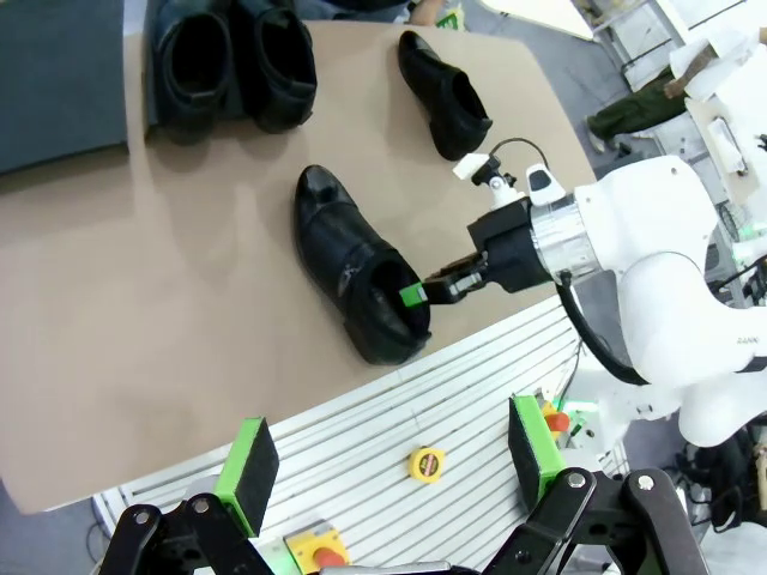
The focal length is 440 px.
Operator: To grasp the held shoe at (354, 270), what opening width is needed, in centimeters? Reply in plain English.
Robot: The width of the held shoe at (354, 270) is 10.0 centimeters.
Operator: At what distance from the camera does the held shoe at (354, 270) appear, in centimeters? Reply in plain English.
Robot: In camera coordinates, the held shoe at (354, 270) has a depth of 48.0 centimeters.
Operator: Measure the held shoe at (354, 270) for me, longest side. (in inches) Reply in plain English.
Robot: The length of the held shoe at (354, 270) is about 10.3 inches.
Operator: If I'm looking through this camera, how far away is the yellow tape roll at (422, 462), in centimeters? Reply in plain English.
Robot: Seen from the camera, the yellow tape roll at (422, 462) lies at a depth of 69.8 centimeters.
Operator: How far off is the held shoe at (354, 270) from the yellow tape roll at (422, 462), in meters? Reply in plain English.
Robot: In the real scene, the yellow tape roll at (422, 462) and the held shoe at (354, 270) are separated by 0.393 meters, point to point.
